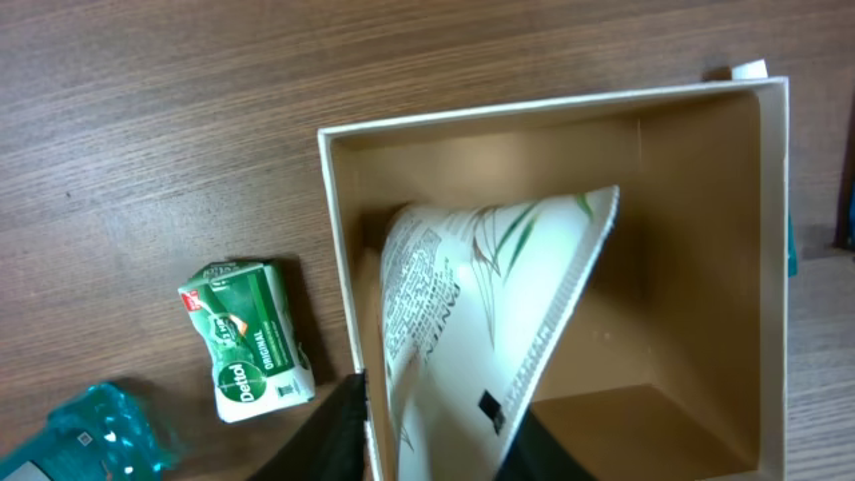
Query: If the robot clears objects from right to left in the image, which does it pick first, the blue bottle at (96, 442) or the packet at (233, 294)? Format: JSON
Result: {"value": "the packet"}
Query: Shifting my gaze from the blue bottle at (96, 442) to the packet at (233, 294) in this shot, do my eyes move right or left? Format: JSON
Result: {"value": "right"}
